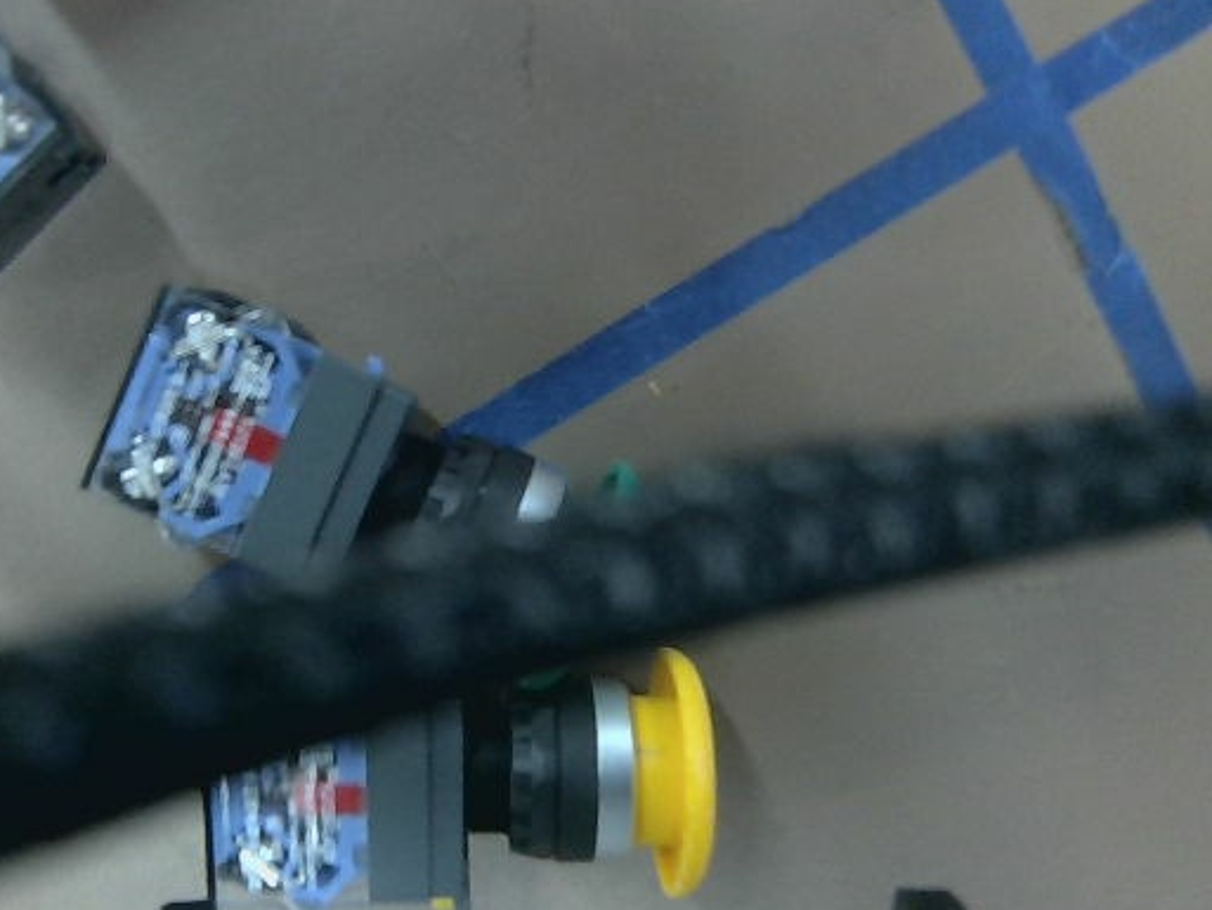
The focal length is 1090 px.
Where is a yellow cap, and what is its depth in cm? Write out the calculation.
Position in the image: (674, 771)
Edges: (671, 651), (676, 896)
Span in the image = sqrt((676 - 671)^2 + (896 - 651)^2) = 245 px
Physical span ≈ 4.0 cm
Depth = focal length * physical span / span in the image = 1090 * 4.0 / 245 = 17.8 cm
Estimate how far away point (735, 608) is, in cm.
19.5
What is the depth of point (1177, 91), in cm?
19.2
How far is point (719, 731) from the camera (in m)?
0.202
